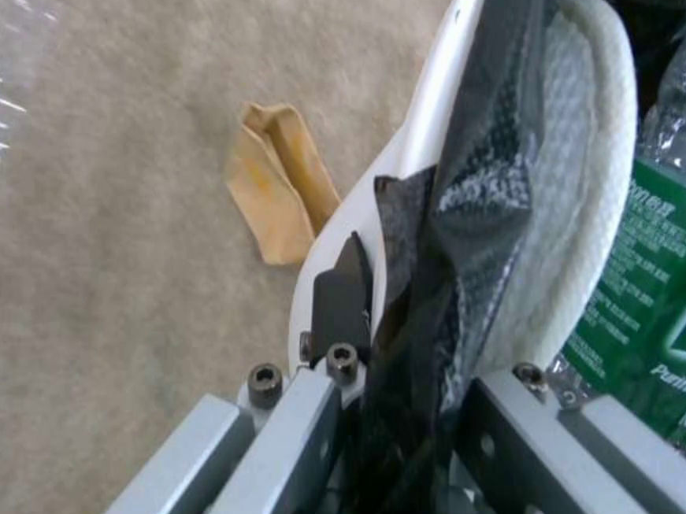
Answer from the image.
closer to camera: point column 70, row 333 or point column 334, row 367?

Point column 334, row 367.

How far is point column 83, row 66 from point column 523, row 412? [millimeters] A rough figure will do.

557 mm.

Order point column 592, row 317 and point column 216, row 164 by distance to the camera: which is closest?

Point column 592, row 317.

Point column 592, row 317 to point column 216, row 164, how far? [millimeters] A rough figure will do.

480 mm.

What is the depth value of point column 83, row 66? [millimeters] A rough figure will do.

461 mm.

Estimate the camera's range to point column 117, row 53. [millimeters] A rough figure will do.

484 mm.

